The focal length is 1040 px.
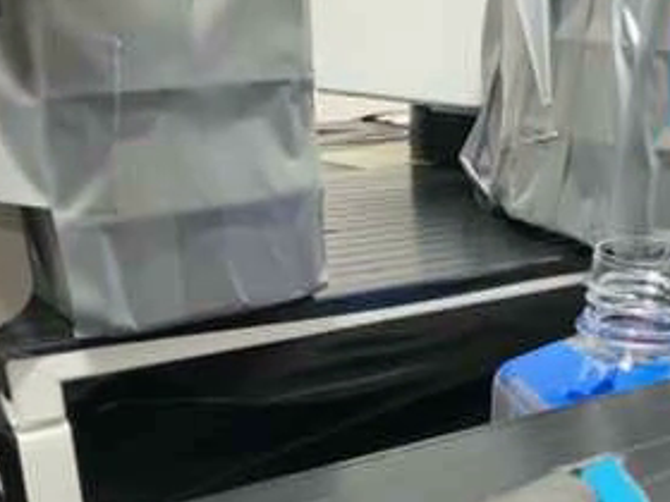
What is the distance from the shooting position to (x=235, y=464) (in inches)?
19.10

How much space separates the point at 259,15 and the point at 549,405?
0.151 metres

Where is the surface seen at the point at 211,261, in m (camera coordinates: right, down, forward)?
(-0.039, 0.004, 0.349)

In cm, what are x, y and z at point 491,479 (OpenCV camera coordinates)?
(3.4, 5.1, 22.7)

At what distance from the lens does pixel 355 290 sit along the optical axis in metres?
0.384

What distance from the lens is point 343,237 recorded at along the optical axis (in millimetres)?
469

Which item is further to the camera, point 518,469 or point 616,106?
point 616,106

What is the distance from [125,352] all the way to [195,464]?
0.443ft

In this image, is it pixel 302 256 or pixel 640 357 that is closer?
pixel 640 357

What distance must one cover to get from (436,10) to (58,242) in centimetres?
33.8

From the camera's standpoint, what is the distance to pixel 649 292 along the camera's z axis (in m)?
0.303

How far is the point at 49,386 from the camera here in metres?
0.342

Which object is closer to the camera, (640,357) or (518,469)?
(518,469)

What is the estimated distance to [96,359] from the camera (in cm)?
34.4

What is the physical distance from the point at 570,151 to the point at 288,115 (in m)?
0.133

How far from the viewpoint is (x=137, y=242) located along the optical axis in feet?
1.107

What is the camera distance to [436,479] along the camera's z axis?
9.04 inches
